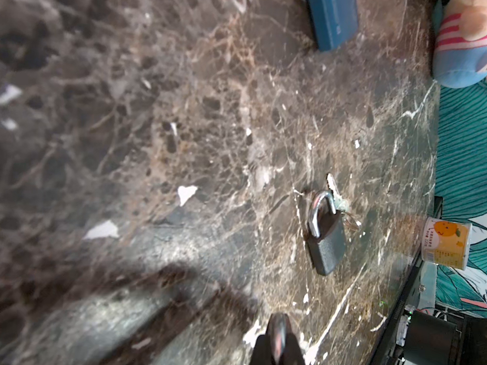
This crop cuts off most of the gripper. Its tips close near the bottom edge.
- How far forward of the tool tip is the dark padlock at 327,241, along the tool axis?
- Approximately 7.0 centimeters.
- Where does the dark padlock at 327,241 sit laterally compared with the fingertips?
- 3.4 centimeters right, roughly.
